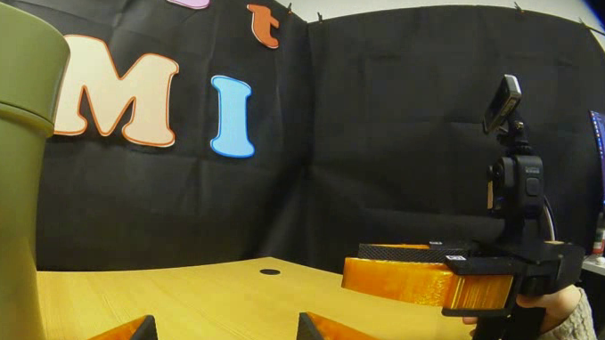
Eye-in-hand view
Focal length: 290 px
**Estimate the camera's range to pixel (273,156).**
About 99.9 centimeters.

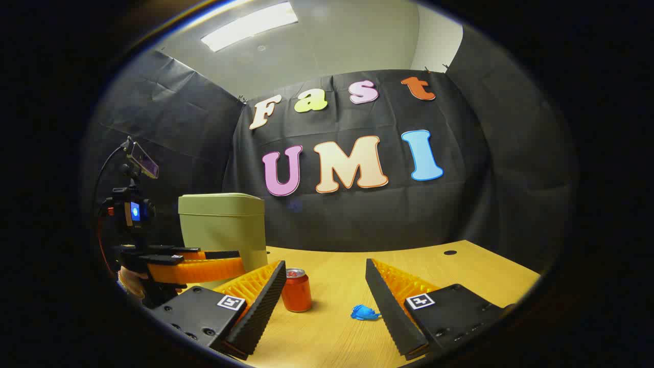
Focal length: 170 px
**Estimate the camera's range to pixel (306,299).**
About 26.7 centimeters.

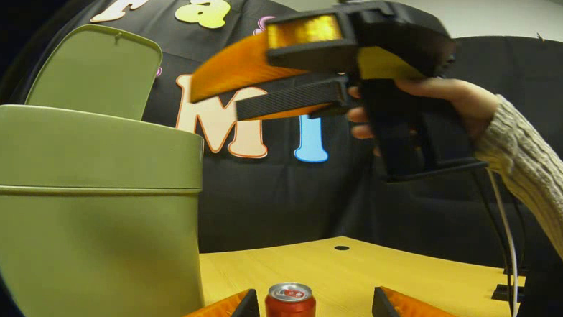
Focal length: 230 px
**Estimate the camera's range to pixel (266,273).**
About 51.1 centimeters.

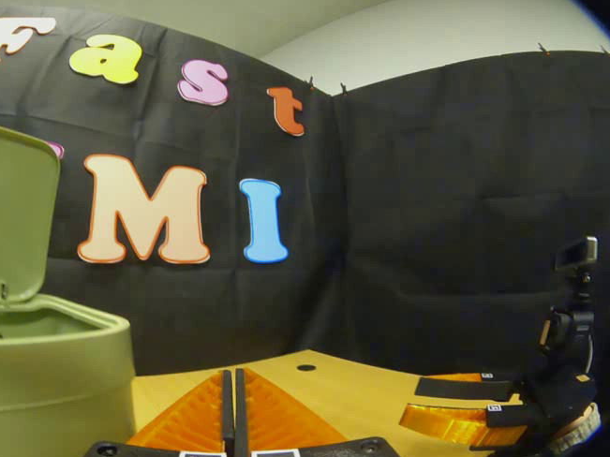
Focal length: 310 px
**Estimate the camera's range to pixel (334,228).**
About 118.0 centimeters.

